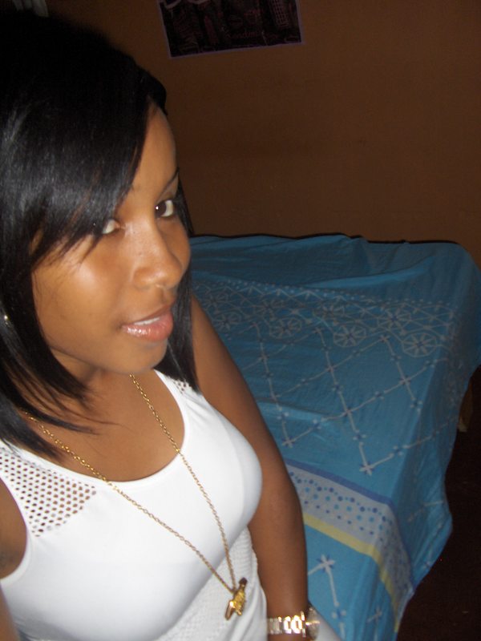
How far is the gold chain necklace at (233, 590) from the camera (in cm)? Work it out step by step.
Edges: (30, 416), (230, 619)
Physical size ≈ 27.1 cm
Apparent size = √((230 − 30)² + (619 − 416)²) = 285 px
Focal length ≈ 650 px
Depth = focal length × physical size ÷ apparent size = 650 × 27.1 ÷ 285 = 61.8 cm
